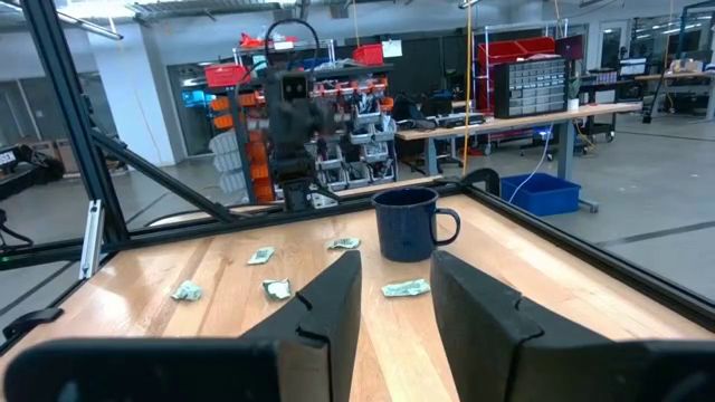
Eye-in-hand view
Along the approach direction, how far must the gripper still advance to reach the mug? (in cm)
36.5

For alignment with the mug, is a rightward move of the end effector required?
yes

